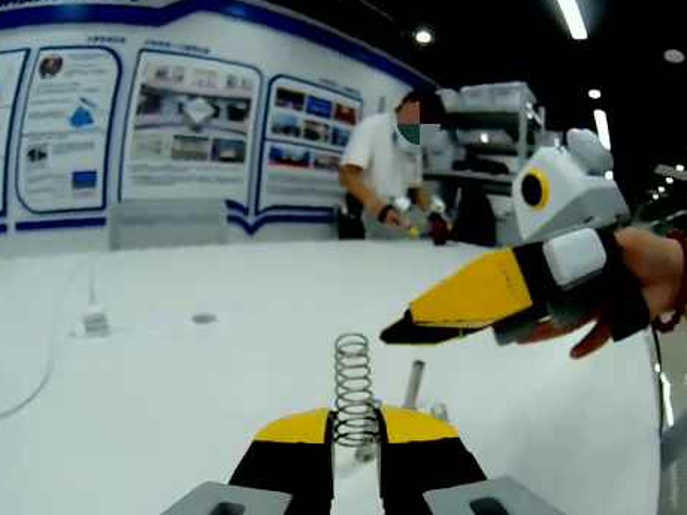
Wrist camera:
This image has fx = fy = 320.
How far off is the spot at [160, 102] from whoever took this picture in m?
~1.64 meters
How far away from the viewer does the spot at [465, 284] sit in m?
~0.12 meters
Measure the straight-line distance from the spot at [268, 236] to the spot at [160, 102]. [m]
~1.33 meters
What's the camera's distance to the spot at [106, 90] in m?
~1.37 meters
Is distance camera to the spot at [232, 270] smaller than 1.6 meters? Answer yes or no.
yes
